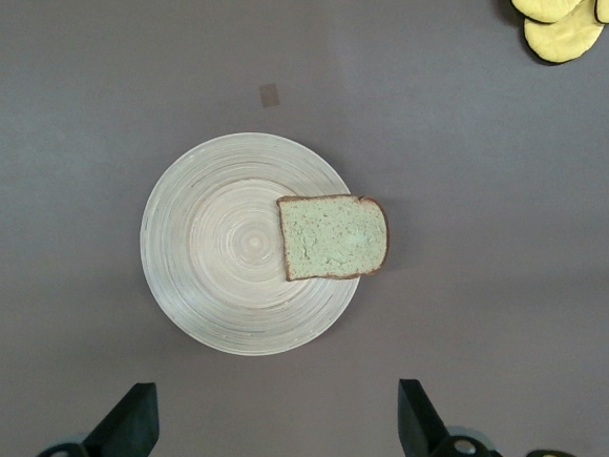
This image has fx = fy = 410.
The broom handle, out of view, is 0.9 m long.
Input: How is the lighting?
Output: The lighting is soft and fairly dim, with only faint shadows.
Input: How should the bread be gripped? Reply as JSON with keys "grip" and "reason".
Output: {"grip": "gentle, by the crust edges", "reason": "it is soft and could squash or tear"}
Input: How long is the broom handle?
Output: The broom handle is 0.9 m long.
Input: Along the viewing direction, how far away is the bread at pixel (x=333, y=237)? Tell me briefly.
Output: I'd say 530 mm.
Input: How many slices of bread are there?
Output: Just one
